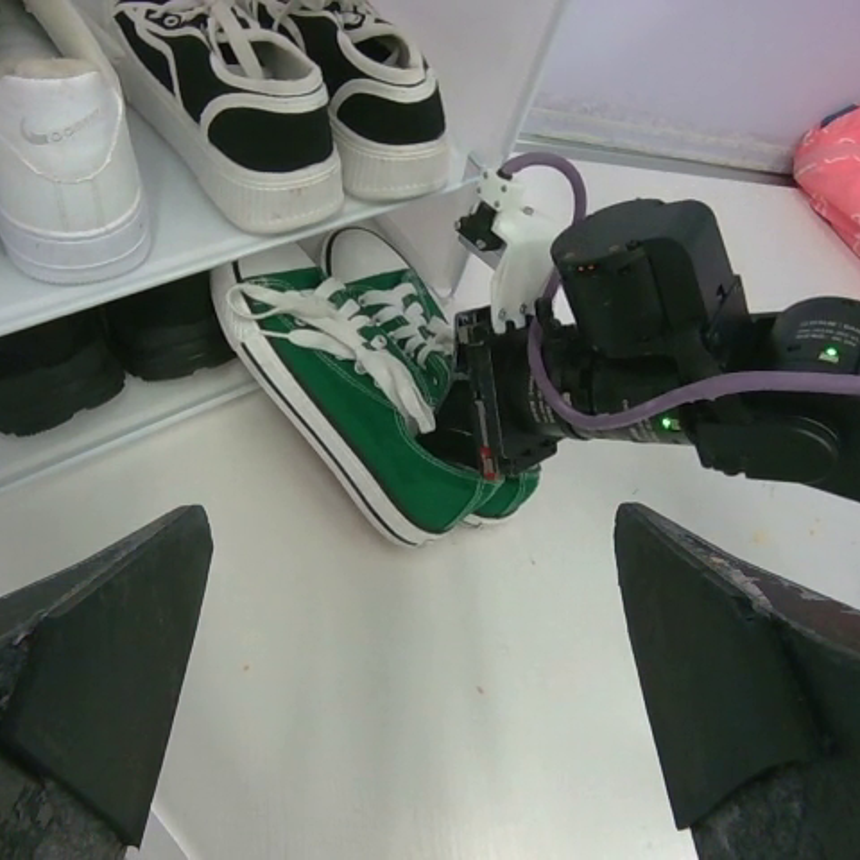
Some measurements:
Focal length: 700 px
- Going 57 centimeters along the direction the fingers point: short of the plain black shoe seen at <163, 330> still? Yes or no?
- no
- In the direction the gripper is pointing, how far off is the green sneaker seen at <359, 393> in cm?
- 23.3 centimeters
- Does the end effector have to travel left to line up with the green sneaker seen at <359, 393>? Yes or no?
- yes
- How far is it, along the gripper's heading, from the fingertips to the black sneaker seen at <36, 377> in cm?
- 21.5 centimeters
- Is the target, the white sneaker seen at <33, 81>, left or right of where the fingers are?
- left
